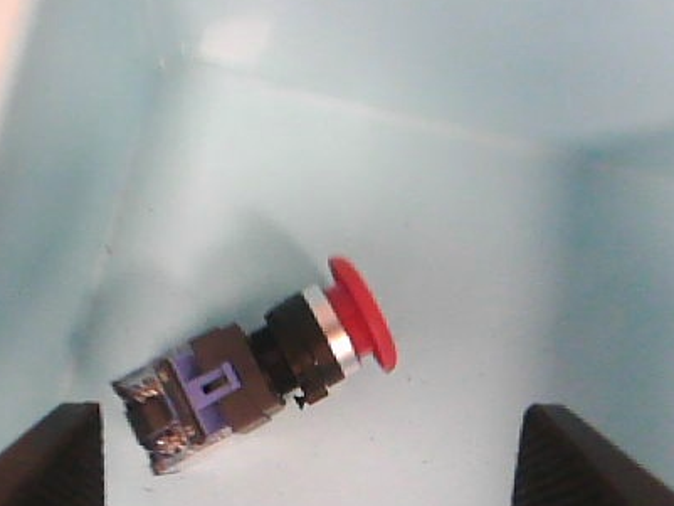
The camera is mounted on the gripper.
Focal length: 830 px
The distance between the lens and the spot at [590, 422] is 29.1 cm.
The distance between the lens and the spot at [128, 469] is 26.6 cm.
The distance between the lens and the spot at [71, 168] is 23.1 cm.
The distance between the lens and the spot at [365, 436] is 27.9 cm.
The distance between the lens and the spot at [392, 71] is 29.1 cm.
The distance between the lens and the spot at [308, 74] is 30.0 cm.
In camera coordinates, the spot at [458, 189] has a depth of 30.5 cm.
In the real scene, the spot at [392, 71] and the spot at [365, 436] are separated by 12.6 cm, point to point.
